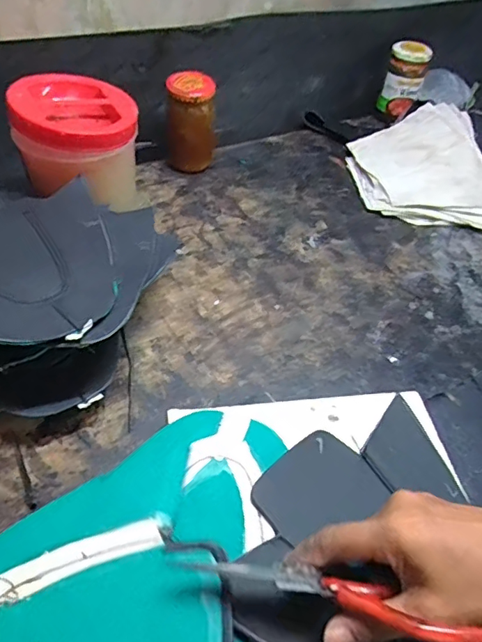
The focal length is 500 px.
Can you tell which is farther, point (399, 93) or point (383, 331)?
point (399, 93)

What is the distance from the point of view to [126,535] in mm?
335

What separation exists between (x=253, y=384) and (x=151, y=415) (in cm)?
9.7

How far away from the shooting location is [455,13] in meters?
0.77

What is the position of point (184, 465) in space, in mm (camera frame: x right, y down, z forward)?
(-42, 108, 374)

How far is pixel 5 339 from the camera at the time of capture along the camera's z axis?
34.5 cm

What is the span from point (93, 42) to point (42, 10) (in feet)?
0.21

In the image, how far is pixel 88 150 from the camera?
0.48m

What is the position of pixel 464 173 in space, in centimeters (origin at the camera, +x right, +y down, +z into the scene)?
(30.8, -20.3, 69.1)

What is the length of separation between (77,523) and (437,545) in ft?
0.76

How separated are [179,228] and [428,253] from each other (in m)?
0.31

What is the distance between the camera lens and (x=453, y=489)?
386 mm

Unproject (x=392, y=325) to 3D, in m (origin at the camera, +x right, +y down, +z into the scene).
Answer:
(0.160, 0.005, 0.532)

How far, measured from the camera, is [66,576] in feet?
1.05

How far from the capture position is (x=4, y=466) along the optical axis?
39.1 centimetres

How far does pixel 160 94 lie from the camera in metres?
0.67

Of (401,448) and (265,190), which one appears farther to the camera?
(265,190)

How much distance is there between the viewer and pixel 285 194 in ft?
2.22

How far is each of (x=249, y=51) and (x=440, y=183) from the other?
0.32 m

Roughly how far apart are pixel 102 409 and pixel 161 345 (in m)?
0.09

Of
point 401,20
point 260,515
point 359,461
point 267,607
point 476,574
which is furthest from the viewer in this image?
point 401,20

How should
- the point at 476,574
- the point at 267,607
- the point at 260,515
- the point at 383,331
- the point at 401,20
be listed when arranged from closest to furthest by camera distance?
the point at 476,574, the point at 267,607, the point at 260,515, the point at 383,331, the point at 401,20

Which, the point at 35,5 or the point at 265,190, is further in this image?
the point at 265,190
